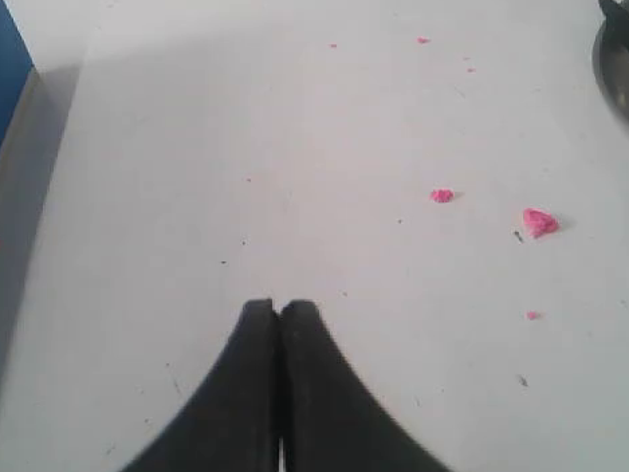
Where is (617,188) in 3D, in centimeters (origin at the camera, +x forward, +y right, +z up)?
(31.0, 13.6, 2.2)

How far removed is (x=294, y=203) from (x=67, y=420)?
0.14m

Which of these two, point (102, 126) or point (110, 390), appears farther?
point (102, 126)

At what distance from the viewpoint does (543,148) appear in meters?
0.34

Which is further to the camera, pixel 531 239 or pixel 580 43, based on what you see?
pixel 580 43

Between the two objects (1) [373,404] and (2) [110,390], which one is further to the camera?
(2) [110,390]

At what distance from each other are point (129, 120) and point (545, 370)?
27.8 cm

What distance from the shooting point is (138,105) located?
41.3cm

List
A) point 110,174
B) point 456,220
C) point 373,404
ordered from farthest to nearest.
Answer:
point 110,174
point 456,220
point 373,404

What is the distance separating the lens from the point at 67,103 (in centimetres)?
42.6

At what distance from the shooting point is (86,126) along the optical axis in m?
0.40

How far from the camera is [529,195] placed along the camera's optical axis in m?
0.31

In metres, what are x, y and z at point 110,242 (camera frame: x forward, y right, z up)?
(0.324, -0.101, -0.003)

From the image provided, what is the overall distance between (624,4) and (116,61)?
338 millimetres

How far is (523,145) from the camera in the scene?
340mm

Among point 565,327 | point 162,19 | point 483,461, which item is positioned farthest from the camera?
point 162,19

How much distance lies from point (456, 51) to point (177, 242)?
21.7cm

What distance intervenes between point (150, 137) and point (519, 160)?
207 mm

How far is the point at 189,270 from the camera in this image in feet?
1.00

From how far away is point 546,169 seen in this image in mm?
325

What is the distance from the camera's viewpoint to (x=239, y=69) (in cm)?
43.1

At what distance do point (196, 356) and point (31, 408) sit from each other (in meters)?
0.07

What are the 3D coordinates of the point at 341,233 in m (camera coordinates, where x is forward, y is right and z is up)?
(0.309, 0.012, 0.001)
